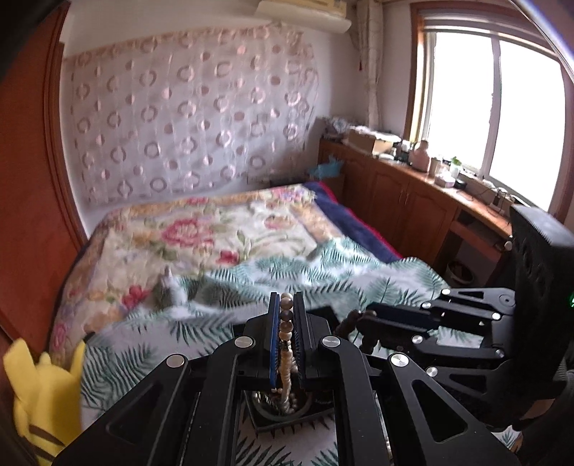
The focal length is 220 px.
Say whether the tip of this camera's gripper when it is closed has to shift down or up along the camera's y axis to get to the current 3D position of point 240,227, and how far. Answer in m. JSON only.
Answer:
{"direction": "up", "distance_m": 0.117}

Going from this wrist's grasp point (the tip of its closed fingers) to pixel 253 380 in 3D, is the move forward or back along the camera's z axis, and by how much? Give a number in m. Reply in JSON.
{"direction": "back", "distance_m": 0.064}

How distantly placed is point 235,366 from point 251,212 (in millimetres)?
1140

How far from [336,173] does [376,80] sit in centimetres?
104.0

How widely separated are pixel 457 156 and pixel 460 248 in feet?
2.414

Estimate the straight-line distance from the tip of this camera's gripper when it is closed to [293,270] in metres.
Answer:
0.654

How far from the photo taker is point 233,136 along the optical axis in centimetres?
173.0

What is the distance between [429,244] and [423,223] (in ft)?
0.463

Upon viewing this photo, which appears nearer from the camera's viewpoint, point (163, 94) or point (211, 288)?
point (211, 288)

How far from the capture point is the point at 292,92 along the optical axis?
5.442 ft

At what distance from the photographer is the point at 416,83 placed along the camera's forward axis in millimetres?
1234

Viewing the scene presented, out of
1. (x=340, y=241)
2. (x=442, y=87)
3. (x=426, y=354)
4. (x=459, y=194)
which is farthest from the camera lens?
(x=442, y=87)

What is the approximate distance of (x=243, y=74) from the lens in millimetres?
1418

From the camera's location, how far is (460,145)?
47.38 inches

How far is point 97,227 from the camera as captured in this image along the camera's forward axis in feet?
2.966

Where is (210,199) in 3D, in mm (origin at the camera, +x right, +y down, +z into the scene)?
(-465, -272, 1273)

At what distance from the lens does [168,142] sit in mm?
1513

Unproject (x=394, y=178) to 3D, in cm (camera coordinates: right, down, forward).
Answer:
(76.2, -46.3, 138.2)

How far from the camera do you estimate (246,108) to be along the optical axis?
1624 millimetres

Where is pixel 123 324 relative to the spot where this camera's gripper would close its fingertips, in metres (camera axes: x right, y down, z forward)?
(-0.266, 0.096, 0.138)

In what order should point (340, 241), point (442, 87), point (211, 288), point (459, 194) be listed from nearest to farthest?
point (211, 288) → point (340, 241) → point (459, 194) → point (442, 87)

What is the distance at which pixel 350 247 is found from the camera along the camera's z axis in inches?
36.80

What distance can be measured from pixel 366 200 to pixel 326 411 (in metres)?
1.727

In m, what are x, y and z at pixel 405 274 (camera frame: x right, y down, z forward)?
(0.243, 0.061, 0.402)

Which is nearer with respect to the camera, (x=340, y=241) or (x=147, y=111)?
(x=340, y=241)

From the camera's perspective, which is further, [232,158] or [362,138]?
[232,158]

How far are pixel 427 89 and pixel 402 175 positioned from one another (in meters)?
0.965
